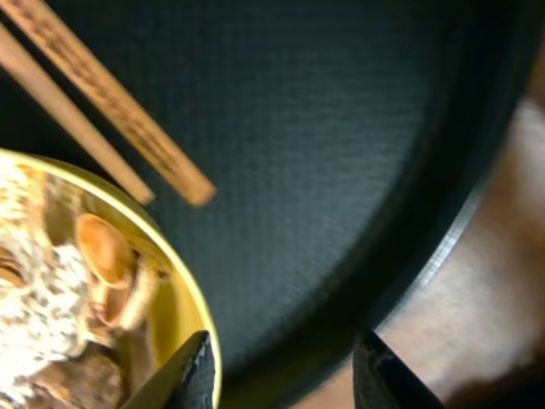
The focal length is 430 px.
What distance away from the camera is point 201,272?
0.524 feet

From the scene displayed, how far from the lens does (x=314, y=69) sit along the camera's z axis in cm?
14.4

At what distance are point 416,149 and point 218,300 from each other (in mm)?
94

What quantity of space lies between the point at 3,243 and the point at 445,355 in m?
0.182

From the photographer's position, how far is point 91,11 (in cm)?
12.9

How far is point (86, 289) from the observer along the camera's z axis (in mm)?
130

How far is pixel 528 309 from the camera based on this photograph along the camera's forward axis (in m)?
0.195

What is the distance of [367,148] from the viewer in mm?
156

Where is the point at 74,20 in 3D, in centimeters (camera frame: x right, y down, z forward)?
(-5.9, -5.5, 12.8)

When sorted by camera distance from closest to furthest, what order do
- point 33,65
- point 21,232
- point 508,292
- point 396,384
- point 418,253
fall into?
point 396,384 → point 33,65 → point 21,232 → point 418,253 → point 508,292

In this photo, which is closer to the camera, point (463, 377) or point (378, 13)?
point (378, 13)

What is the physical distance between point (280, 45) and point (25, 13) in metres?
0.073

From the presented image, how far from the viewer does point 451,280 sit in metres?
0.183

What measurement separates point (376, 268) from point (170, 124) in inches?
3.61

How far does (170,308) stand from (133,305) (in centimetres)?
1.1

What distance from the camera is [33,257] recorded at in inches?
5.08

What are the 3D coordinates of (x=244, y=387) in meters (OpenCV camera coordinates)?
(-0.011, 0.072, 0.170)

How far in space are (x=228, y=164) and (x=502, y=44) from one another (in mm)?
100

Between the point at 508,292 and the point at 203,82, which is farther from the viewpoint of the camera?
the point at 508,292

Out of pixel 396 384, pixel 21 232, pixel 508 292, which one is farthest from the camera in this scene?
pixel 508 292

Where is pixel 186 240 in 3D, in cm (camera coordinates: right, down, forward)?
(-3.1, 1.3, 15.5)

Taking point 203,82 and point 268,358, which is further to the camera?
point 268,358

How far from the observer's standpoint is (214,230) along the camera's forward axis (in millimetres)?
156
